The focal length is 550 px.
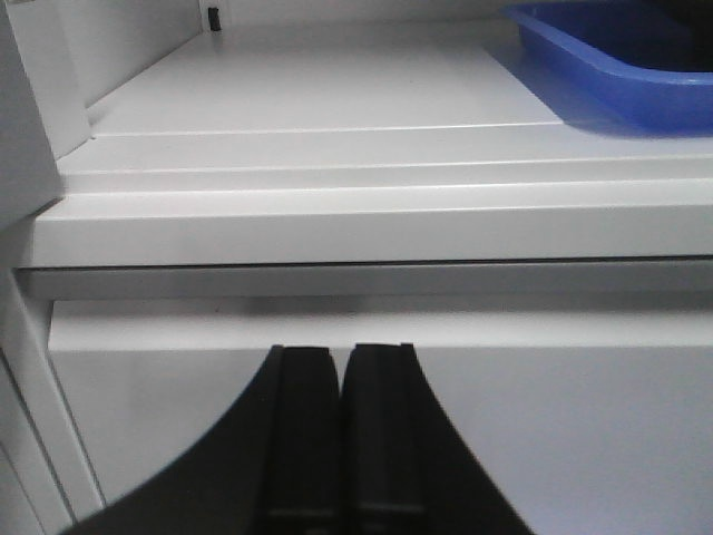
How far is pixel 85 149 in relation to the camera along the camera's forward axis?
268mm

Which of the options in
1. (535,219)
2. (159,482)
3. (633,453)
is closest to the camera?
(159,482)

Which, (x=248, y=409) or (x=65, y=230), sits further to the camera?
(x=65, y=230)

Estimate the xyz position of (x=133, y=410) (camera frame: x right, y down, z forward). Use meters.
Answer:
(-0.099, 0.079, 0.261)

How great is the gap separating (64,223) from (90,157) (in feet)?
0.177

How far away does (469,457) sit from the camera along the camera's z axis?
3.13 inches

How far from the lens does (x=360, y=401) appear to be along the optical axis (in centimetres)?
9.1

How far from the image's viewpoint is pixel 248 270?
223 millimetres

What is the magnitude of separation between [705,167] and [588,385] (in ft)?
0.327

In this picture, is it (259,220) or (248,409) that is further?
(259,220)

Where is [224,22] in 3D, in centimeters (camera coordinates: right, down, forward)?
(-13.4, -24.7, 62.1)

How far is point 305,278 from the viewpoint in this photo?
225 mm

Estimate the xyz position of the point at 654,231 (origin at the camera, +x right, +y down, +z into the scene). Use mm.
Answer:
(116, -4, 206)

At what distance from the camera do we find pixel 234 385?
0.250 meters

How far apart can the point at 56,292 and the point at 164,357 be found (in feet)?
0.175

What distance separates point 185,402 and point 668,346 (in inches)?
8.34

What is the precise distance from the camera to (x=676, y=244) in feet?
0.683

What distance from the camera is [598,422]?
24.7 centimetres

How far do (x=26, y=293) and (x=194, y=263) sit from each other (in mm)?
70

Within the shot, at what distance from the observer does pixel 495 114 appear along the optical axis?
285mm

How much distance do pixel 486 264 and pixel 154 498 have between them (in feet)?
0.566

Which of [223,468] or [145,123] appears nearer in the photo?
[223,468]

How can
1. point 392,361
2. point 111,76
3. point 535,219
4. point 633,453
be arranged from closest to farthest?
point 392,361 < point 535,219 < point 633,453 < point 111,76
